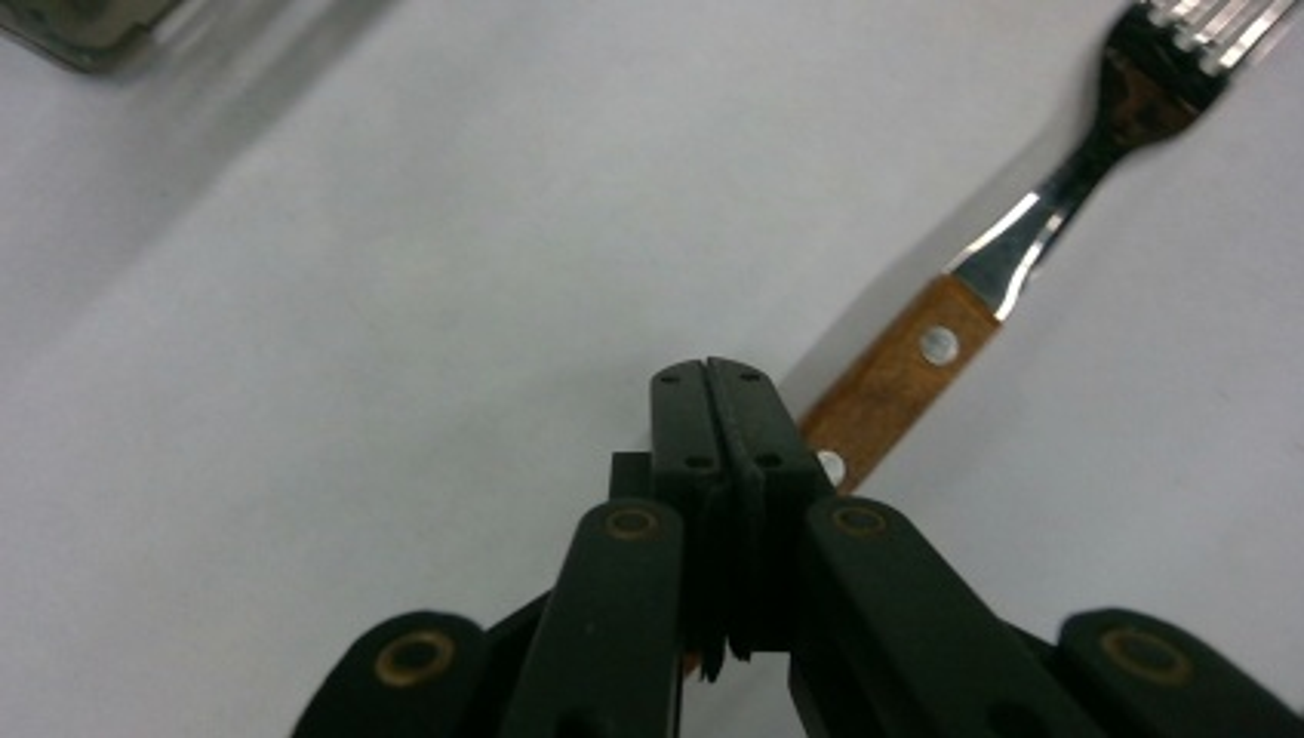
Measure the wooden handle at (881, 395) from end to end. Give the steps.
True size: about 3.5 cm
Edges: (831, 450), (972, 296)
Size in pixels = sqrt((972 - 831)^2 + (450 - 296)^2) = 209 px
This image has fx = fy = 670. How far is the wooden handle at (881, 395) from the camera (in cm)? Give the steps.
Depth = focal length * true size / size in pixels = 670 * 3.5 / 209 = 11.2 cm
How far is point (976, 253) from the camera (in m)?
0.119
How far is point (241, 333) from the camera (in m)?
0.113
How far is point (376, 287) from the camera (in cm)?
11.5
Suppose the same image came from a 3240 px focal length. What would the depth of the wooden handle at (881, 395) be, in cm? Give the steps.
Depth = focal length * true size / size in pixels = 3240 * 3.5 / 209 = 54.3 cm
